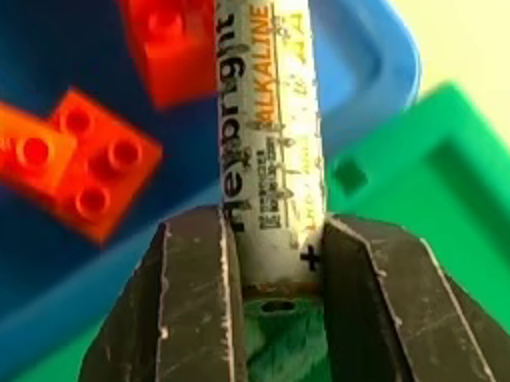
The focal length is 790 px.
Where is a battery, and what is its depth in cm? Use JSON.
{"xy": [265, 129], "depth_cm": 11.6}
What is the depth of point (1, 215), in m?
0.22
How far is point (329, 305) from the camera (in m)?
0.10
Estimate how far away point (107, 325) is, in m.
0.08
